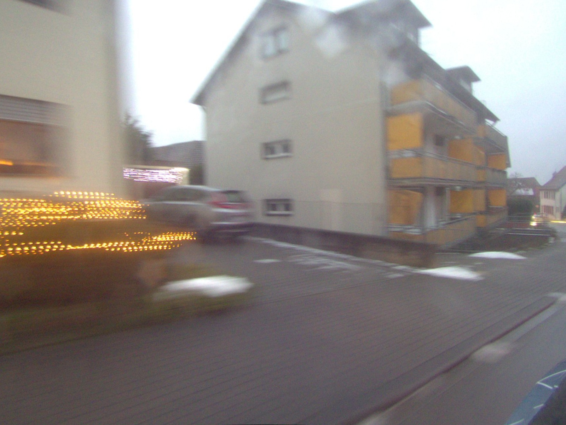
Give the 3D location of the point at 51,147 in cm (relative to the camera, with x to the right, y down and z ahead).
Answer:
(-410, -111, 604)

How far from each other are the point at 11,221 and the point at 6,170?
2.95m

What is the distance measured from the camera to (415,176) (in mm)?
13874

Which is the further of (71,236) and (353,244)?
(353,244)

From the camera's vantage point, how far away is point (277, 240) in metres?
11.5

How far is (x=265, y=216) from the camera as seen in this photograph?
18.4 meters

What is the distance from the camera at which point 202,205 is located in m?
10.1

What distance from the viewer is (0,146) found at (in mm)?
5636

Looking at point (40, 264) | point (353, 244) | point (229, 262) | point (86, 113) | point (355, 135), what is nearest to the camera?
point (40, 264)

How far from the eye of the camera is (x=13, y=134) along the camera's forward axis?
574cm

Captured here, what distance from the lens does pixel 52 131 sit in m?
5.99

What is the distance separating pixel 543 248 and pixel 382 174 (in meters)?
6.79

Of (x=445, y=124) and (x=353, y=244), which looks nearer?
(x=353, y=244)

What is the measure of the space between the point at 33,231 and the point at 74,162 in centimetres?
326

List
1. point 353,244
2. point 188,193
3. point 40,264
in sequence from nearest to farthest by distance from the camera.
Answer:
point 40,264 → point 353,244 → point 188,193

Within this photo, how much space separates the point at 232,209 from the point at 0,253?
23.1ft

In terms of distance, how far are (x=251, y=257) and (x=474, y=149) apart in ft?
68.1

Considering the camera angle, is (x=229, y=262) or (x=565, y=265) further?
(x=565, y=265)

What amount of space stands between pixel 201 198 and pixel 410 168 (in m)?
8.27

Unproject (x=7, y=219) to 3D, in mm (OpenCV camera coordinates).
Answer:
(-2851, 71, 3506)

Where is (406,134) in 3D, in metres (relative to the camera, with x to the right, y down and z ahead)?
(4.79, -2.92, 13.89)

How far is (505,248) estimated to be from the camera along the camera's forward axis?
13.3 metres

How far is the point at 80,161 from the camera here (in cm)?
628
